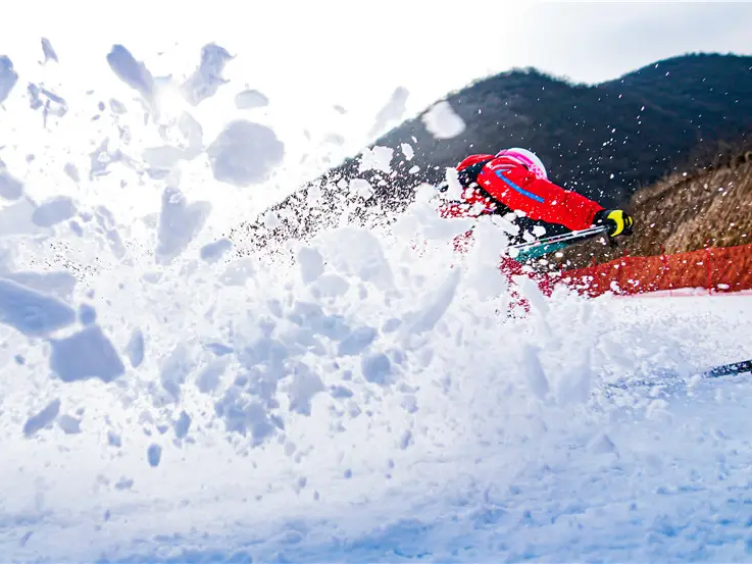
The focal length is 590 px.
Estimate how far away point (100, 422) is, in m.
2.420
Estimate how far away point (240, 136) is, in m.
2.643
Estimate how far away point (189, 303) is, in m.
2.749
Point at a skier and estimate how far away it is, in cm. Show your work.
Pixel: (528, 202)
Edge pixels: (458, 175), (628, 235)
Size in pixels = √((628 - 458)² + (235 - 175)²) = 180 px
Physical size ≈ 91.6 cm
Depth = focal length · physical size / size in pixels = 590 · 91.6 / 180 = 300.2 cm
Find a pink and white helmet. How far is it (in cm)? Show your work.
Pixel: (527, 161)
Edge pixels: (504, 149), (547, 173)
Size in pixels = √((547 - 504)² + (173 - 149)²) = 49 px
Physical size ≈ 25.1 cm
Depth = focal length · physical size / size in pixels = 590 · 25.1 / 49 = 302.2 cm
